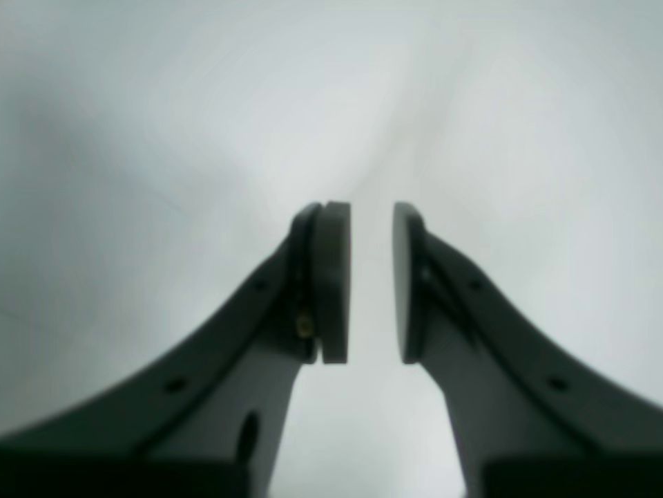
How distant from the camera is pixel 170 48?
0.857ft

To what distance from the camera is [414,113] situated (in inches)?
10.71

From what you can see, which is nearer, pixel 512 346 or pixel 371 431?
pixel 512 346

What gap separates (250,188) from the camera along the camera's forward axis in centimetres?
25.4

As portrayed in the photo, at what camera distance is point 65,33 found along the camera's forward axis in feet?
0.840

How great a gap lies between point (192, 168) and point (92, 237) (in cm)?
7.1

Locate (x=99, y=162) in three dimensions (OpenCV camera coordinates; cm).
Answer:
(-14.2, -5.3, 24.8)

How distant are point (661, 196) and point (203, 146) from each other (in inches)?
14.04

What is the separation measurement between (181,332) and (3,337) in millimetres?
94

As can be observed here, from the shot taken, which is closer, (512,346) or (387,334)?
(512,346)

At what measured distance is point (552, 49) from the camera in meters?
0.292

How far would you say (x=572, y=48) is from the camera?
0.294 m

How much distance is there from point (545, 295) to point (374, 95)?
19.2 centimetres

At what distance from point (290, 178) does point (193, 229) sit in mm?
69

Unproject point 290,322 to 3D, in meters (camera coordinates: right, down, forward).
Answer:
(-0.009, 0.017, 0.091)

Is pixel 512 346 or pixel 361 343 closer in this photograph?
pixel 512 346

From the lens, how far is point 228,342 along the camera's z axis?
0.070m

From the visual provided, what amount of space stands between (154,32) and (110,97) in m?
0.053

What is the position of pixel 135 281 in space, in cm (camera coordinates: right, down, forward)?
(-11.6, 1.9, 24.0)

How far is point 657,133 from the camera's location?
0.960 feet

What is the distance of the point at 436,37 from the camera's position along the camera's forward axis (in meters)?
0.281
